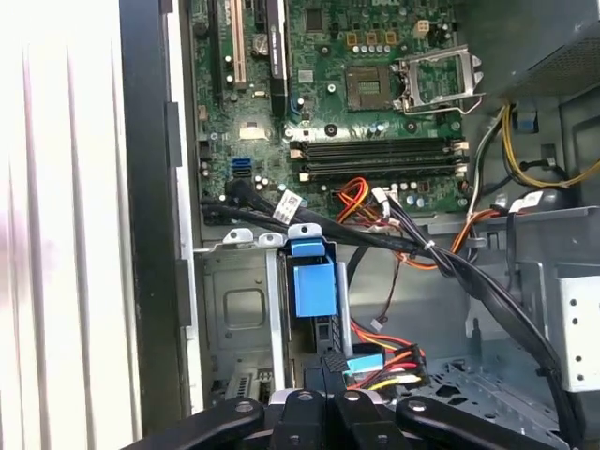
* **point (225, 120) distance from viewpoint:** 33.3 centimetres
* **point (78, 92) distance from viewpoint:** 34.4 centimetres
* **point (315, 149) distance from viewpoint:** 32.9 centimetres
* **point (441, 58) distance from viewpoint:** 34.7 centimetres
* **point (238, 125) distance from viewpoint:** 33.4 centimetres
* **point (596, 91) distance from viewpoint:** 32.7 centimetres
